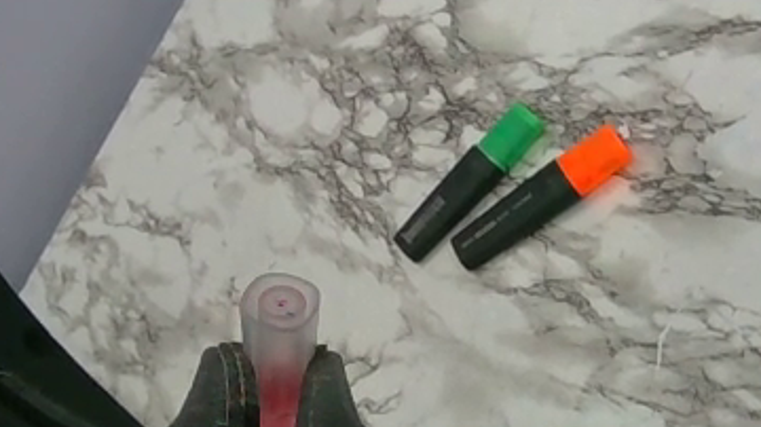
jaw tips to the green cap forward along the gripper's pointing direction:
26.7 centimeters
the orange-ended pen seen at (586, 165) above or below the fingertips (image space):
Above
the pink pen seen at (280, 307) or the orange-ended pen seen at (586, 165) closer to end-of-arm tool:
The pink pen
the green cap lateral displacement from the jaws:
Right by 11.3 centimeters
